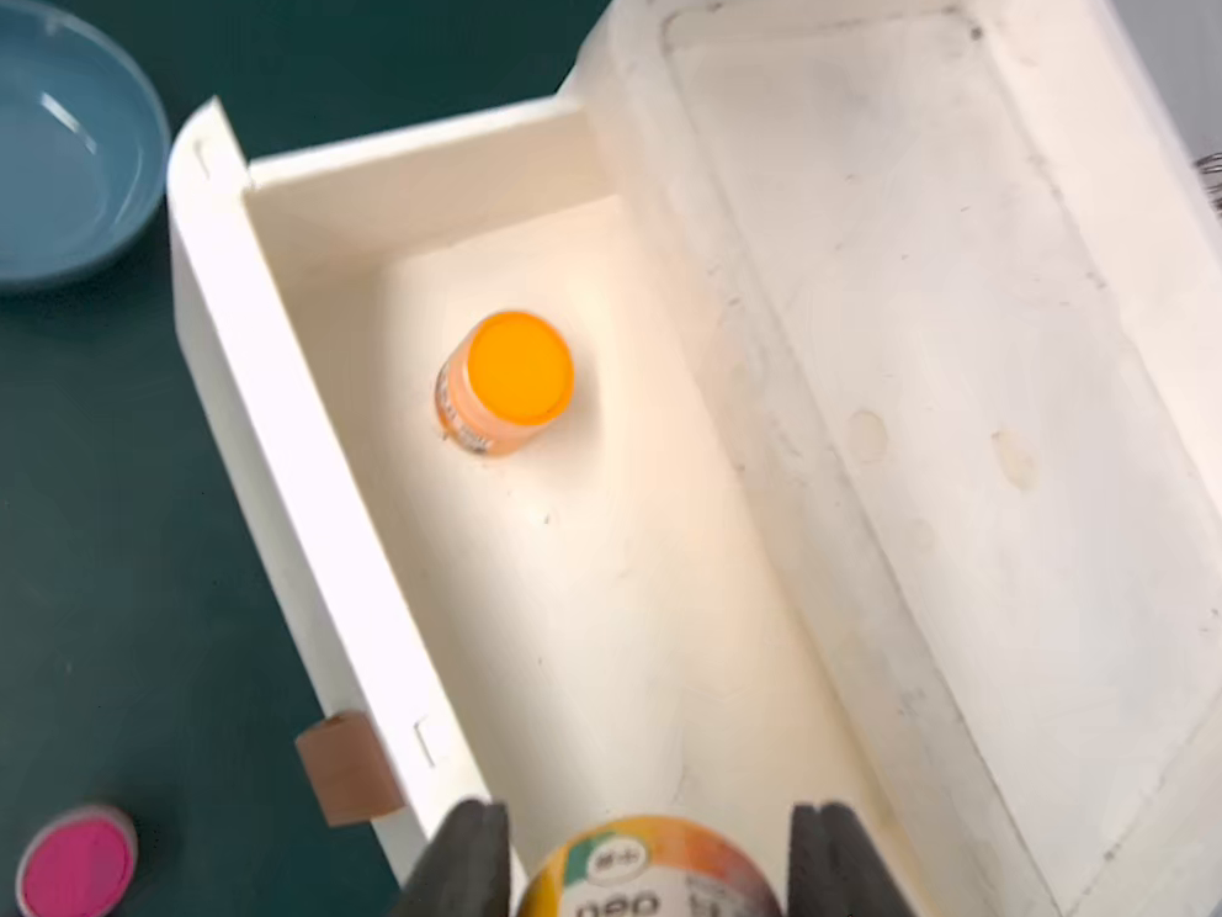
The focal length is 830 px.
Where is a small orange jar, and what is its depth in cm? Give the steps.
Position in the image: (503, 387)
Edges: (451, 437), (556, 332)
Span in the image = √((556 − 451)² + (437 − 332)²) = 148 px
Physical span ≈ 4.2 cm
Depth = focal length × physical span / span in the image = 830 × 4.2 / 148 = 23.6 cm
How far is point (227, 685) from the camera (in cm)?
35.6
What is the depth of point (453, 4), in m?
0.539
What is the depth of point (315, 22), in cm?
48.3
